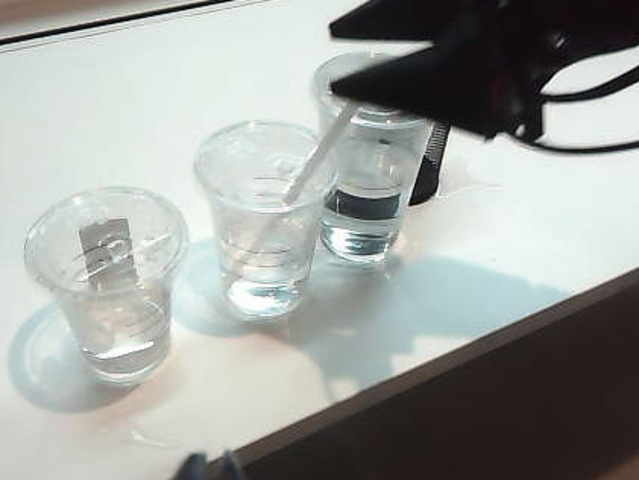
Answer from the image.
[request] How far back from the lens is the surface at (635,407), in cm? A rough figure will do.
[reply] 135 centimetres
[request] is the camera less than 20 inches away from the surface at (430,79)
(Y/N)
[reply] Y
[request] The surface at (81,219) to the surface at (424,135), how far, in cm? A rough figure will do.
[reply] 23 centimetres
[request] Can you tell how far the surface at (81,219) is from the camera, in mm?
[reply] 427 millimetres
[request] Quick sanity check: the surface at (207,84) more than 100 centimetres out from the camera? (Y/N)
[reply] N
